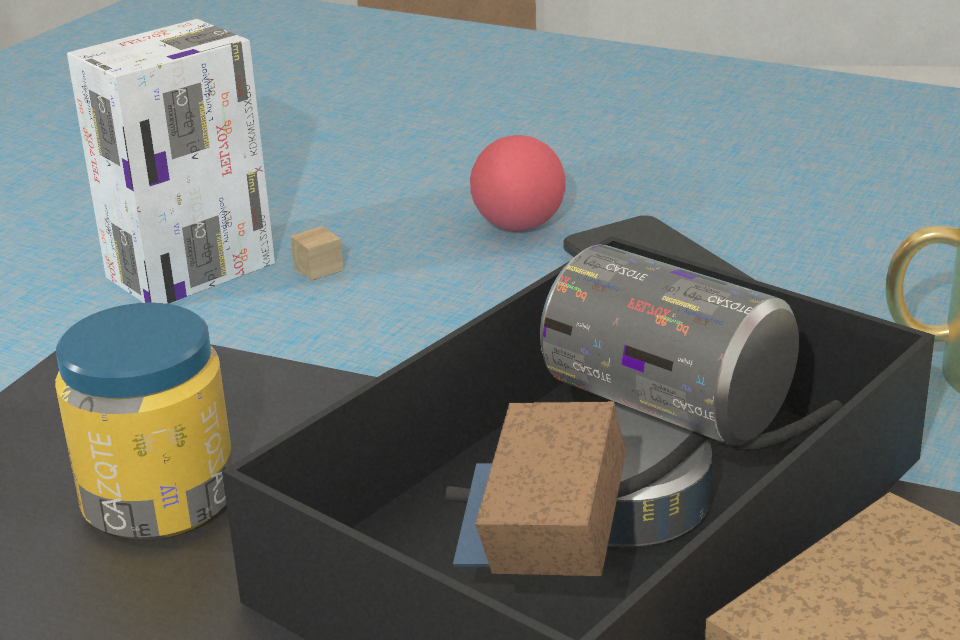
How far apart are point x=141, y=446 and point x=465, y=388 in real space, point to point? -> 17.3 centimeters
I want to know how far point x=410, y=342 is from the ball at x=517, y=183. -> 15.5 centimeters
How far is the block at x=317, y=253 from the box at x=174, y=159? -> 11.4 centimeters
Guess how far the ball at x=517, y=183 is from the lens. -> 102.6 centimeters
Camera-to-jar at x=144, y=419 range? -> 72.7 centimeters
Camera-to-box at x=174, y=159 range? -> 95.6 centimeters
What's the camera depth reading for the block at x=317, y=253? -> 100.6 centimeters
